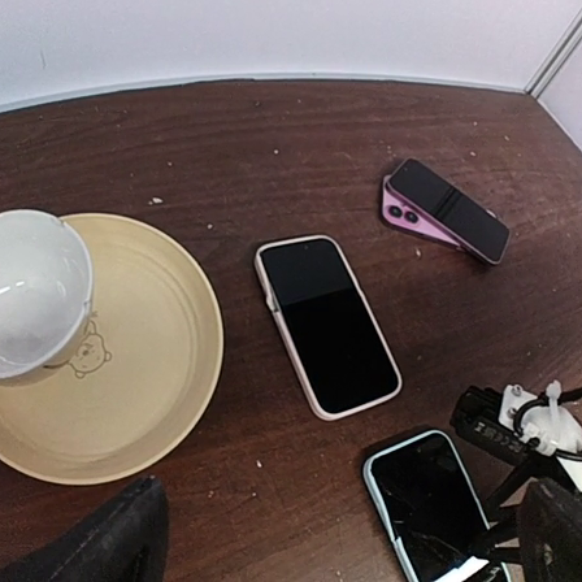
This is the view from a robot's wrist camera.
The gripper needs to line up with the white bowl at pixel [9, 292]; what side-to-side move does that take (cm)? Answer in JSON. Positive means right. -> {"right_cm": -23.2}
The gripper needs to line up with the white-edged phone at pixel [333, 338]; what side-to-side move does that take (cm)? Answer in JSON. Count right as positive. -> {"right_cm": -0.9}
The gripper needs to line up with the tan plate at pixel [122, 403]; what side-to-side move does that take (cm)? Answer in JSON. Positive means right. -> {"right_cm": -14.9}
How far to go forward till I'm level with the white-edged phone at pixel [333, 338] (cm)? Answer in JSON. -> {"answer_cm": 22.4}
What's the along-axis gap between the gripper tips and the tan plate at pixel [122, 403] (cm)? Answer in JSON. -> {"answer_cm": 14.1}
